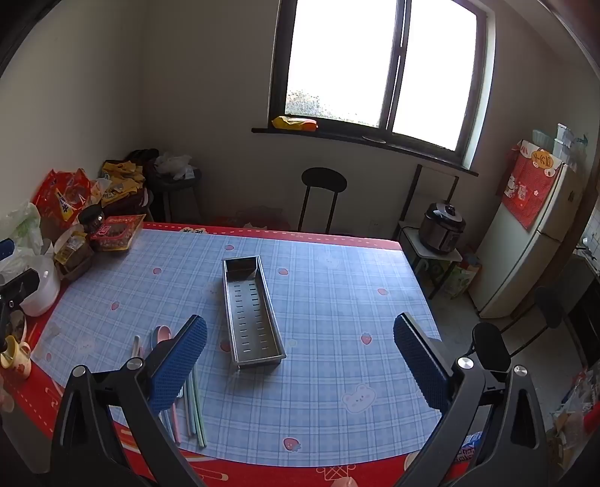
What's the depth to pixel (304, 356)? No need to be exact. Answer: 43 centimeters.
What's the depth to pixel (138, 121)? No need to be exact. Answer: 104 centimeters.
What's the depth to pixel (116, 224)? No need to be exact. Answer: 56 centimeters.
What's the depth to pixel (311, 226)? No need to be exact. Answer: 158 centimeters.
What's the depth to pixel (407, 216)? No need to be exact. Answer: 154 centimeters.
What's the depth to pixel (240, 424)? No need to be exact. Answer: 31 centimeters.
